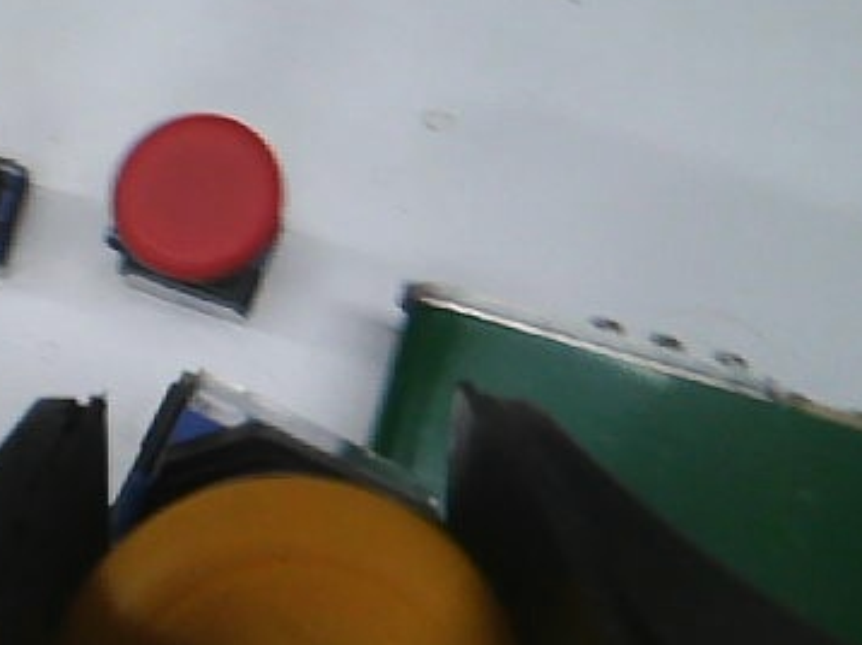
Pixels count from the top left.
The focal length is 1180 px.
If this photo were cropped to just its right half, would most of the domed red button at (201, 186) survive the crop? No
If a marble started at the domed red button at (201, 186) and rolled straight toward the left edge of the photo, would it cross the photo's centre line? No
